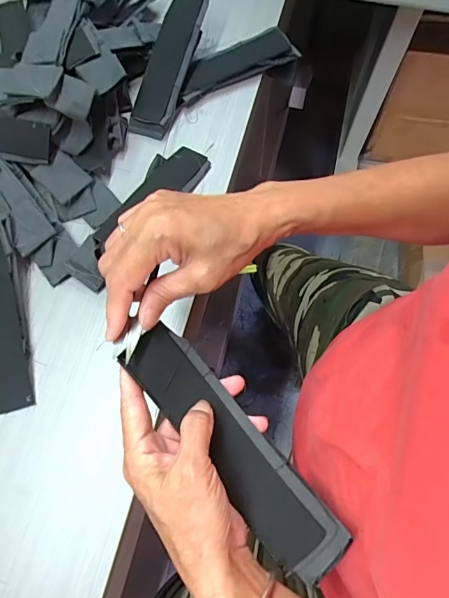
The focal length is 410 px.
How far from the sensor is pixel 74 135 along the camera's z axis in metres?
0.452

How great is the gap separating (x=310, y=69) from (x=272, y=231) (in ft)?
3.131

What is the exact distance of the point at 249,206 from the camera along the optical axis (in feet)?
0.915

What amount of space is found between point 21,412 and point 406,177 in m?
0.404

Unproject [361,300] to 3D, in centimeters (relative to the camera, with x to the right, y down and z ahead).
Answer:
(17.2, 0.2, 51.7)

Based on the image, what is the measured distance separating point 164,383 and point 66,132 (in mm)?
319

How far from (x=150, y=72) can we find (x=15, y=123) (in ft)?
0.561

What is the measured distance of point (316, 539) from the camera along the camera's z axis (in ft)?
0.923

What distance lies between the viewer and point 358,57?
99.1 centimetres

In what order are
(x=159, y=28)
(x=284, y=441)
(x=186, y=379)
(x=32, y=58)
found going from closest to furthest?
(x=186, y=379), (x=32, y=58), (x=159, y=28), (x=284, y=441)

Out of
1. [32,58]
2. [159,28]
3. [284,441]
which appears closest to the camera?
[32,58]

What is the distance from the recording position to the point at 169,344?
29.8 centimetres

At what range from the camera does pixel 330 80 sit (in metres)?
1.091

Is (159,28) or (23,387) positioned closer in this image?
(23,387)

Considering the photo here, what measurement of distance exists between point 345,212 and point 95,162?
0.999ft

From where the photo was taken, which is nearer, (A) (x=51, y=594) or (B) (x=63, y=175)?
(A) (x=51, y=594)

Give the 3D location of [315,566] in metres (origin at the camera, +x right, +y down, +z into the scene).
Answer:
(0.059, 0.174, 0.277)

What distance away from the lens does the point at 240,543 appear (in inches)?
10.39

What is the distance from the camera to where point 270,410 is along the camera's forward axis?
109.9 centimetres

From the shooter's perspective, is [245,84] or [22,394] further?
[245,84]

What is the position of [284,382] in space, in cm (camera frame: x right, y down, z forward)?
(16.3, 22.9, 114.0)

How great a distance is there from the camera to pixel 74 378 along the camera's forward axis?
407mm

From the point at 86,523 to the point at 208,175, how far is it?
38.1 cm
